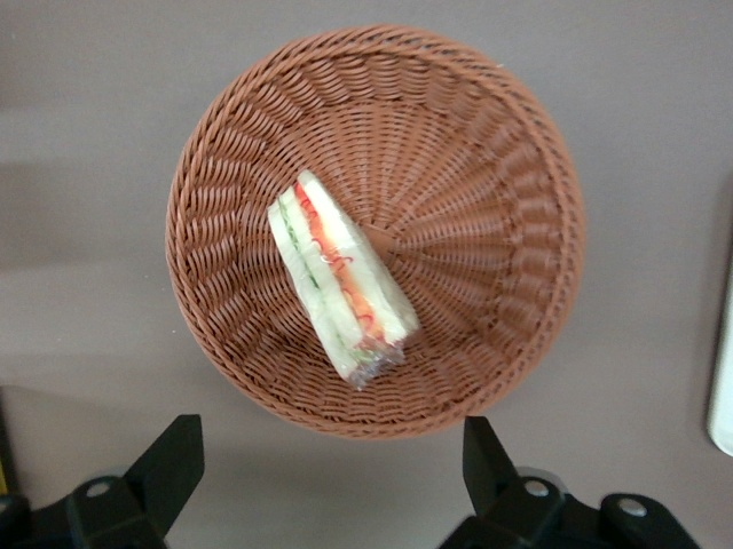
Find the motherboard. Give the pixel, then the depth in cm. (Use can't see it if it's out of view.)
can't see it
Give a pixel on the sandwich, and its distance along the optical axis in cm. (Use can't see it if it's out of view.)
(340, 278), 27.3 centimetres
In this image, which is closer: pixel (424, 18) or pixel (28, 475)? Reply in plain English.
Comparing how far pixel (424, 18) and pixel (28, 475) are from the camera, the nearer is pixel (424, 18).
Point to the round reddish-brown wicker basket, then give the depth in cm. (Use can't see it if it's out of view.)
(504, 173), 33.0 centimetres
